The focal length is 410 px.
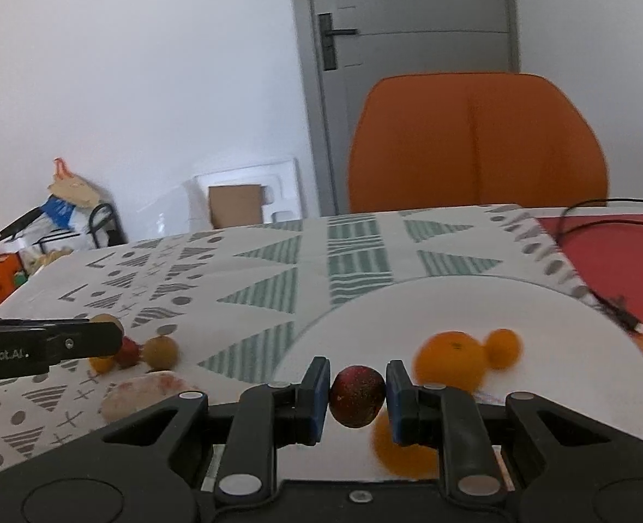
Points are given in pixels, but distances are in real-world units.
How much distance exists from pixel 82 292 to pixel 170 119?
140.6cm

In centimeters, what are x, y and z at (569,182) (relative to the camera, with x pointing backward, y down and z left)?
(-61.1, -14.2, -43.0)

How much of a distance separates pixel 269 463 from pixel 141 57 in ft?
6.126

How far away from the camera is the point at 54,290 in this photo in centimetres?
44.4

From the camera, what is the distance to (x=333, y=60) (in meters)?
1.456

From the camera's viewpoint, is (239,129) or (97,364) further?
(239,129)

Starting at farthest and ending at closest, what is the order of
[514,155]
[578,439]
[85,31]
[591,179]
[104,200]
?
[104,200]
[85,31]
[514,155]
[591,179]
[578,439]

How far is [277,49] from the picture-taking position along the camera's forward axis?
145.6cm

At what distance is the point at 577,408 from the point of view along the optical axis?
0.178 m

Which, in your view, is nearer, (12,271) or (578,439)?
(578,439)

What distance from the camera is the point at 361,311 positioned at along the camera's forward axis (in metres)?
0.258

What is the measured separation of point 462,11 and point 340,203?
957 millimetres

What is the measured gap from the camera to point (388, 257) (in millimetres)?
378

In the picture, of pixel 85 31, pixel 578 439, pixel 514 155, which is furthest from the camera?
pixel 85 31

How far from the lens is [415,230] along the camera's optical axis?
42.8 centimetres

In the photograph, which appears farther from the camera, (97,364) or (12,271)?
(12,271)

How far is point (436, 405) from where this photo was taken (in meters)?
0.093

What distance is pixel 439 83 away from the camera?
676mm

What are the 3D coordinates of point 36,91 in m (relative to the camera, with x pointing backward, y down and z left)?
(-1.550, -0.850, 1.460)

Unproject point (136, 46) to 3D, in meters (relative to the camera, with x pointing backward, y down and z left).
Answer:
(-1.467, -0.930, 0.828)

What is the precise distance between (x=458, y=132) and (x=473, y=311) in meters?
0.519

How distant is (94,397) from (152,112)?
1636 millimetres

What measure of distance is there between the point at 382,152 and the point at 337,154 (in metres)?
1.008
